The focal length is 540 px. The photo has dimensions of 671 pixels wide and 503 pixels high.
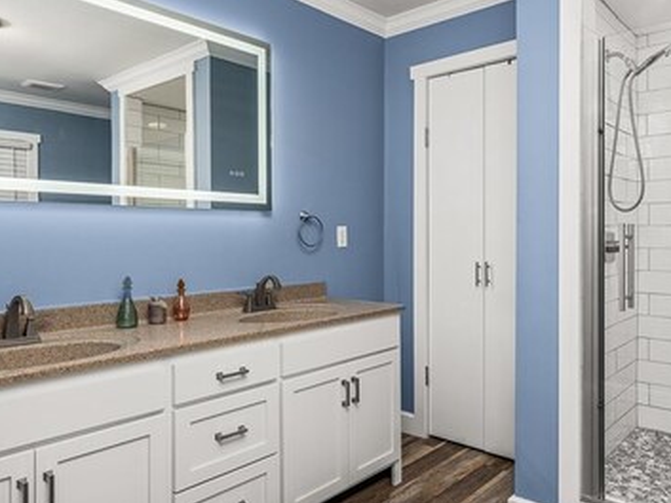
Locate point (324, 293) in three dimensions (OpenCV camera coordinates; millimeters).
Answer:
(-44, 232, 3137)

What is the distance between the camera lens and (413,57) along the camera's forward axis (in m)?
3.30

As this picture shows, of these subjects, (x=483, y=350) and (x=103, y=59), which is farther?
(x=483, y=350)

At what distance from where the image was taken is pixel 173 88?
253cm

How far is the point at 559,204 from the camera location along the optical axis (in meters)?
2.07

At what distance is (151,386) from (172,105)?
4.17 feet

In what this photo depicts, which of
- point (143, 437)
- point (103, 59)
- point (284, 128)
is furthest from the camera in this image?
point (284, 128)

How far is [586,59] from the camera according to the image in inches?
79.2

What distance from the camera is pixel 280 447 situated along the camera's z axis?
2.26 m

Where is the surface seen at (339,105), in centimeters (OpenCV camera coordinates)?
(4, -88, 319)

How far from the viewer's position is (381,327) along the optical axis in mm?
2665

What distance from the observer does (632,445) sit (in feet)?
8.81

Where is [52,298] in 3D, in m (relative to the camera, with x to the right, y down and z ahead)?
(-1.04, 0.17, 2.24)

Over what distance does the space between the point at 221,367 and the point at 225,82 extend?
1.39 metres

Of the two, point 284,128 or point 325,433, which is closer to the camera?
point 325,433

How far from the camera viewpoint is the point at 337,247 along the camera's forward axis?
3.22 m

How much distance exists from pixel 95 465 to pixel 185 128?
1.43 meters

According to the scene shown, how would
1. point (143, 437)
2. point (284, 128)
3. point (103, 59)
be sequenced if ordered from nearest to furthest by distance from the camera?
point (143, 437) < point (103, 59) < point (284, 128)

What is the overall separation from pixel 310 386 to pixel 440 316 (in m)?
1.17

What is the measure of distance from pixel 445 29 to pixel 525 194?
4.77ft

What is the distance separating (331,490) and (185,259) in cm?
122

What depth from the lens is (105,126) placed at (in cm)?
238
